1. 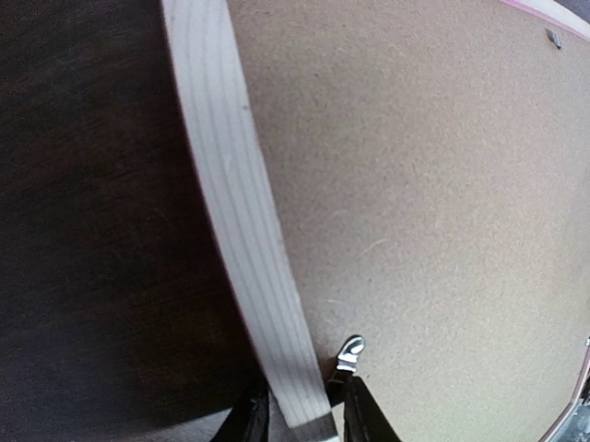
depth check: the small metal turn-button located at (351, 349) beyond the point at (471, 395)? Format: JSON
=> {"estimate": false}
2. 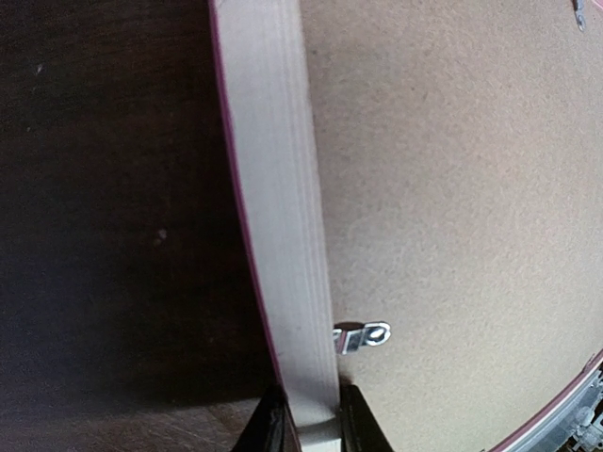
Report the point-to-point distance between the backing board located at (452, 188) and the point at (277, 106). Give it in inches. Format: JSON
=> {"estimate_in": 2.1}
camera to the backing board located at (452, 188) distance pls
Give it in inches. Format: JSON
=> {"estimate_in": 3.2}
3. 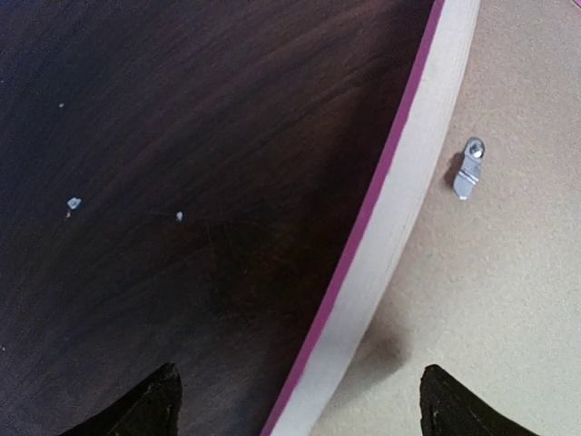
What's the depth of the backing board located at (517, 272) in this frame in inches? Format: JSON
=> {"estimate_in": 4.2}
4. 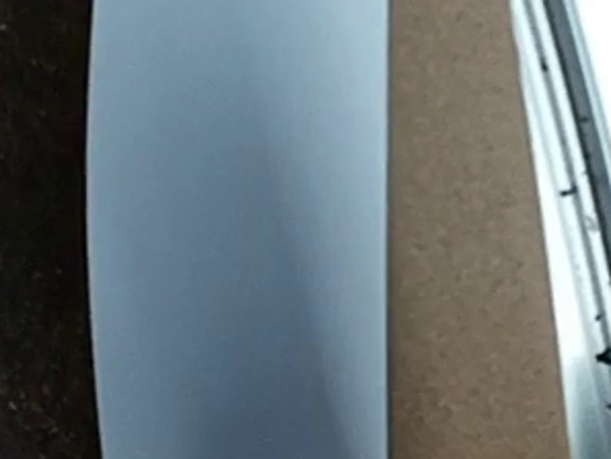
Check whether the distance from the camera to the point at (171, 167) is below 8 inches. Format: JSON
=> {"estimate": true}
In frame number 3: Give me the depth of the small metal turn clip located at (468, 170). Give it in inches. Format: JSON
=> {"estimate_in": 4.1}
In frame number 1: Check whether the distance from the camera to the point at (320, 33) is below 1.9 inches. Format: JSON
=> {"estimate": false}
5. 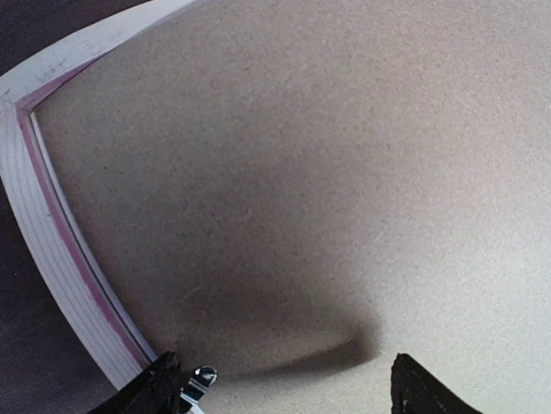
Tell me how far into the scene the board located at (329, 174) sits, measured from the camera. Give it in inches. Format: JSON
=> {"estimate_in": 3.6}
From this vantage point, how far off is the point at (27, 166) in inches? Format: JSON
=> {"estimate_in": 3.1}
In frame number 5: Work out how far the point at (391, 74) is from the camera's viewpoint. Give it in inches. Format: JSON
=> {"estimate_in": 3.5}
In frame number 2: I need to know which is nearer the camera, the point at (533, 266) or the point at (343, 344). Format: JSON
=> {"estimate": "point at (343, 344)"}
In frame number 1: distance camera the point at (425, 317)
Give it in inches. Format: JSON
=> {"estimate_in": 4.0}
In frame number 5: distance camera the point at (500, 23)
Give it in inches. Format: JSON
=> {"estimate_in": 3.5}
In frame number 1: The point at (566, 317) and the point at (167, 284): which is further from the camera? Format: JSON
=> {"estimate": "point at (566, 317)"}
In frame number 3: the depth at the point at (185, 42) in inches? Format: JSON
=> {"estimate_in": 4.1}
